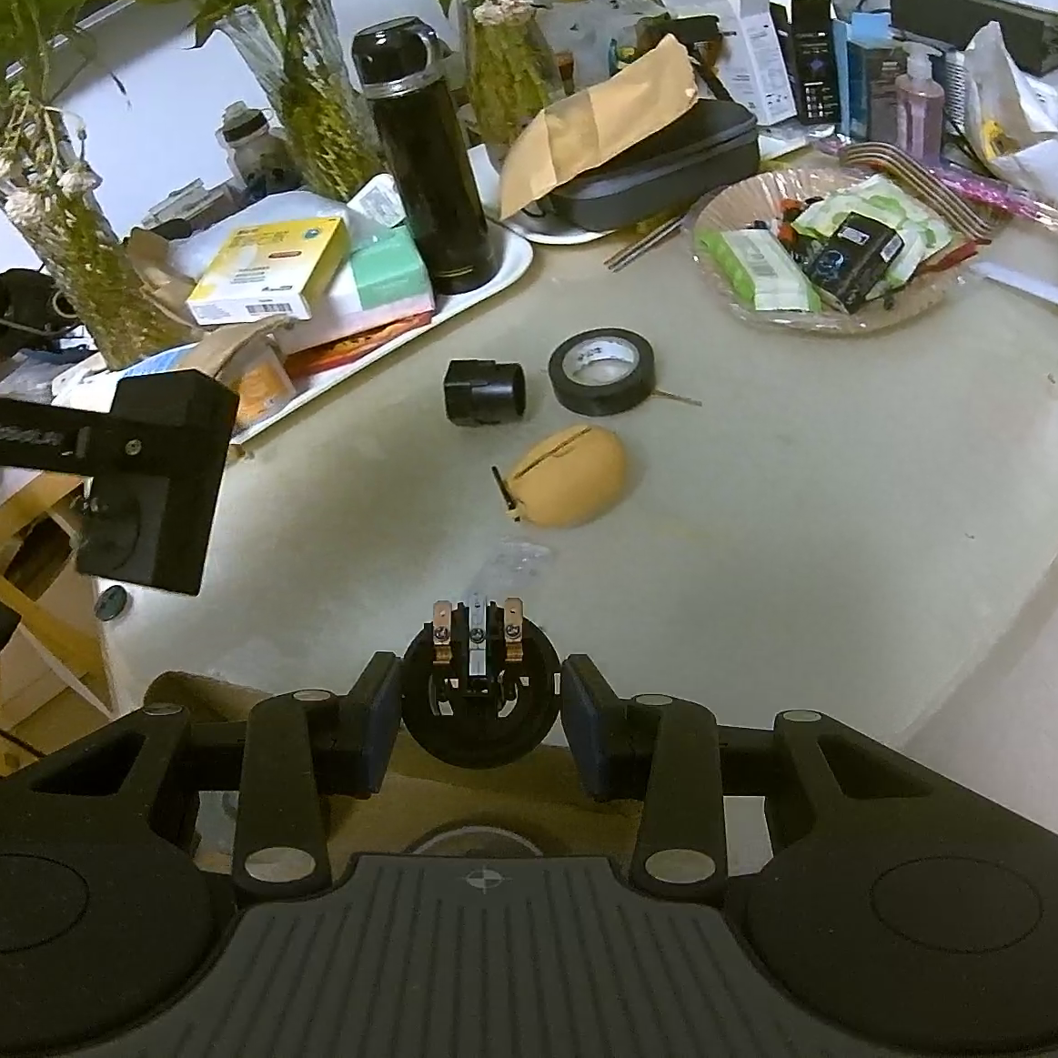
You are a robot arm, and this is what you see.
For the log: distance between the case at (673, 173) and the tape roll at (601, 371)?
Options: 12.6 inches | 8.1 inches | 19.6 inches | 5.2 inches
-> 8.1 inches
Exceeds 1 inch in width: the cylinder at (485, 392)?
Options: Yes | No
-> Yes
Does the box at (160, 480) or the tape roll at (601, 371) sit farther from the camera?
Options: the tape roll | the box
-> the tape roll
